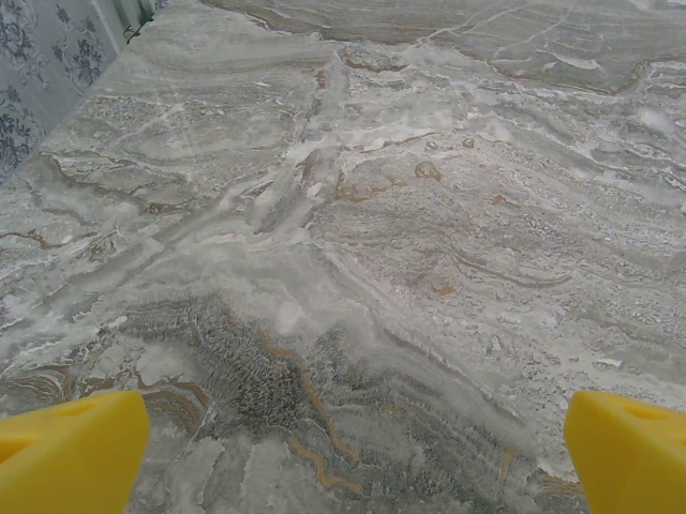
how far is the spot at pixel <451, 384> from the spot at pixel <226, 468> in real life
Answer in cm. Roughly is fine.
about 8cm
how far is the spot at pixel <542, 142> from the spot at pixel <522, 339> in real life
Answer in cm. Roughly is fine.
about 13cm
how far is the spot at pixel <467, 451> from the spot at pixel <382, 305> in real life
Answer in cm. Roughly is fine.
about 6cm
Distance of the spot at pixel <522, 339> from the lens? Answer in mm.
about 164mm
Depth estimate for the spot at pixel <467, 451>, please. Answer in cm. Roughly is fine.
about 14cm
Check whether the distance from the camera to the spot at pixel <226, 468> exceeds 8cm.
yep
